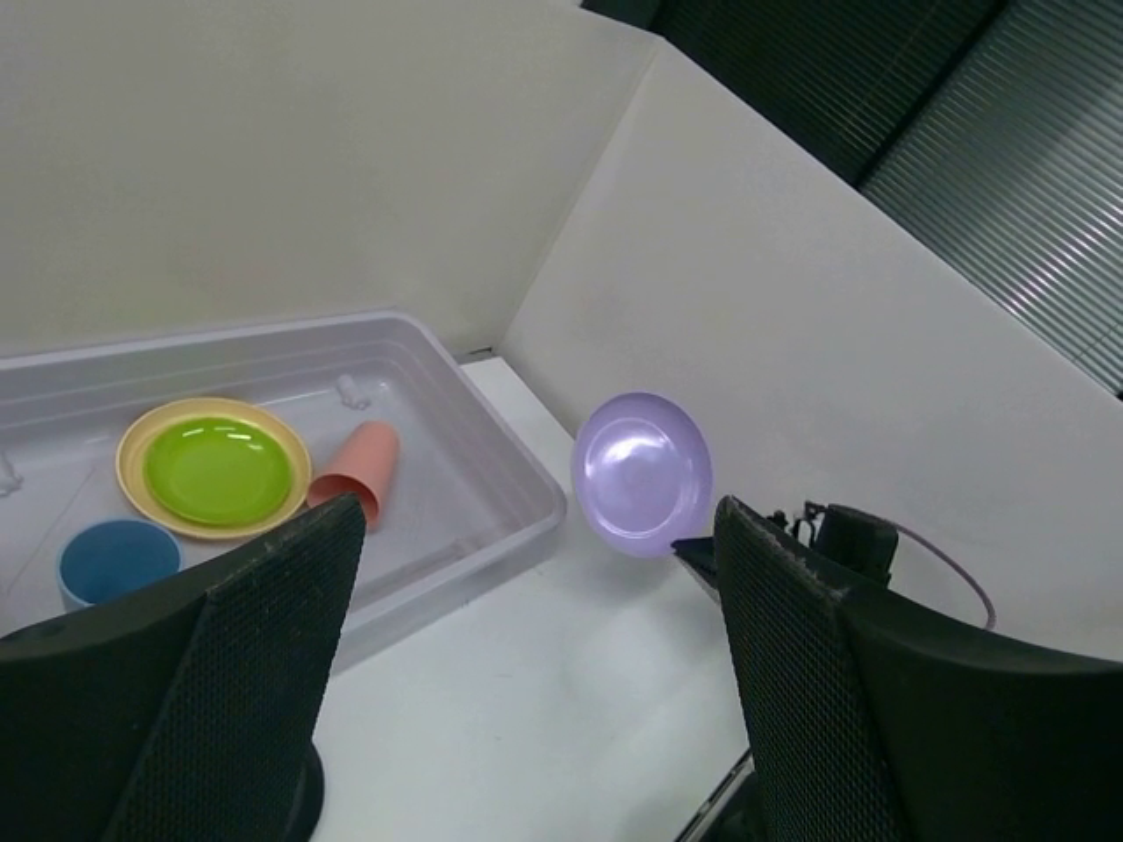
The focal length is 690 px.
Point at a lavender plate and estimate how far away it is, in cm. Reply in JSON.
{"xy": [641, 469], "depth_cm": 84.0}
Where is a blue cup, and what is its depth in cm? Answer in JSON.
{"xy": [114, 556], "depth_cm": 58.0}
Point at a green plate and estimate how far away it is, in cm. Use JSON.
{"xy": [216, 472], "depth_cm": 78.2}
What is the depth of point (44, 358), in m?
0.668
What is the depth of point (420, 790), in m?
0.656
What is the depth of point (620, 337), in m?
1.061
